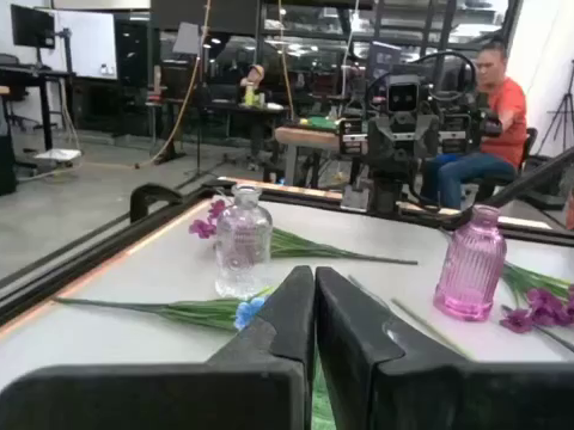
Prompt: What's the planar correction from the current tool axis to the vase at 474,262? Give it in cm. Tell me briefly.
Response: Move the gripper 21.0 centimetres right and 13.9 centimetres down.

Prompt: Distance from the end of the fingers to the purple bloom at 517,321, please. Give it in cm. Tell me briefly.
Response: Something like 44.2 centimetres.

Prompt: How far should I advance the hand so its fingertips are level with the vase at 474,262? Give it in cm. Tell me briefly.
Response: 29.5 centimetres along the approach axis.

